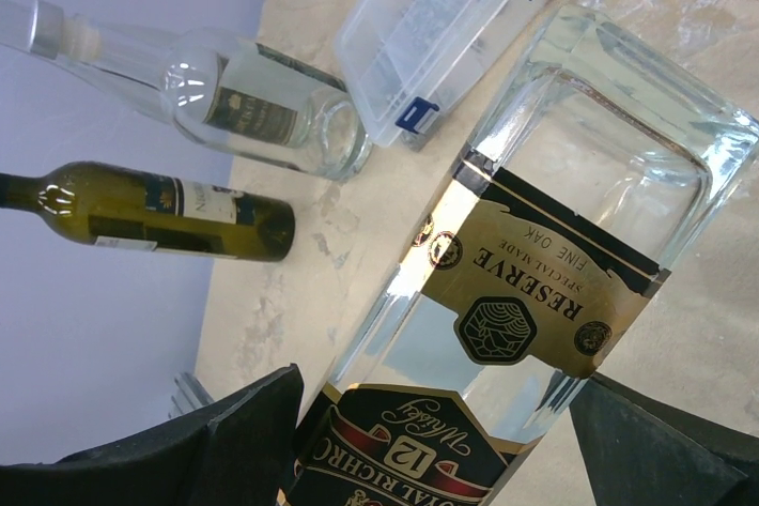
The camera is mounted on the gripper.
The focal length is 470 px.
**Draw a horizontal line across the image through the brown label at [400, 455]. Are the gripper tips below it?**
No.

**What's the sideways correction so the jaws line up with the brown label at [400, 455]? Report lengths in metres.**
Roughly 0.008 m left.

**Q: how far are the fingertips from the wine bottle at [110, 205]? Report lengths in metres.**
The fingertips are 0.386 m from the wine bottle at [110, 205].

